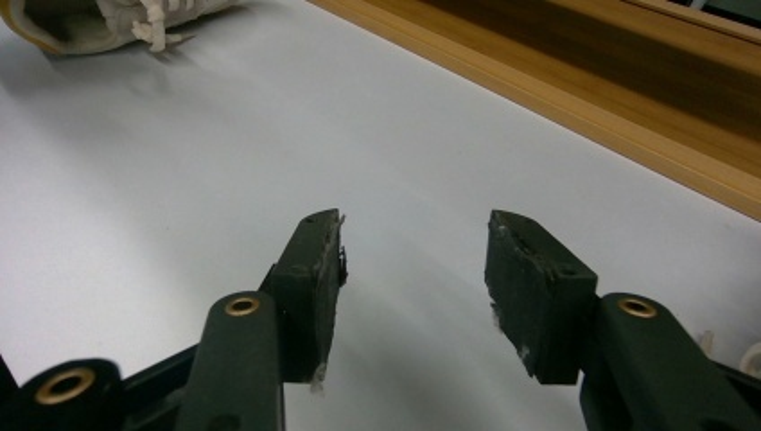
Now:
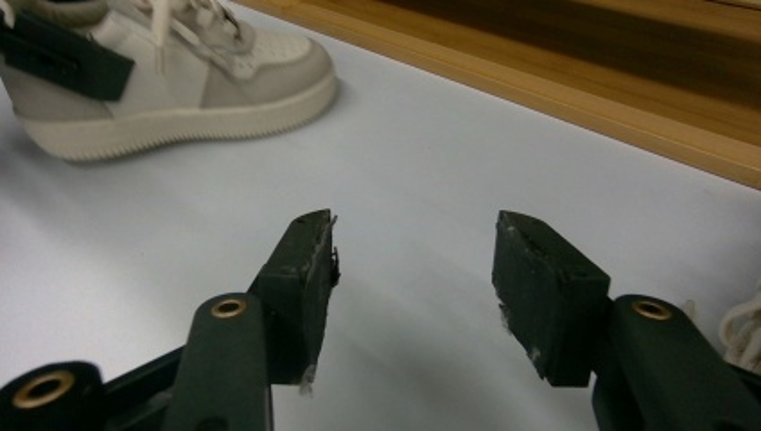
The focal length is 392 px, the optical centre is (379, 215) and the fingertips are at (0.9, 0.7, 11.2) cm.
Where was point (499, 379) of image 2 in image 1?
[493, 382]
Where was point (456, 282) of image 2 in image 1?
[452, 285]
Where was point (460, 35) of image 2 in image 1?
[492, 42]
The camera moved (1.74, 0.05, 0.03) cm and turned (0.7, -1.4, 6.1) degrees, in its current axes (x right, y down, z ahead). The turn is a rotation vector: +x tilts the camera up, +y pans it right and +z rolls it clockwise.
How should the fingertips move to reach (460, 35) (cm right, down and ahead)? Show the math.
Match in image 1: (492, 42)
Lens distortion: small
With the camera's turn undone = (492, 42) rotated by (-0.7, 1.4, -6.1) degrees = (483, 35)
Disparity in x = 483 - 460 = 23 px
Pixels from centre = 483 - 379 = 104 px
Depth = (focal length * move right - pixels from centre * move ahead) / disparity = (392 * 1.74 - 104 * 0.03) / 23 = (682.08 - 3.12) / 23 = 678.96 / 23 = 29.5 cm
Right of the camera ~ 6.1 cm
Down from the camera ~ -13.7 cm
From the fingertips = (right, down, depth) - fingertips = (6.1, -13.7, 29.5) - (0.9, 0.7, 11.2) = (5.2, -14.4, 18.3) cm
Between the fingers? no
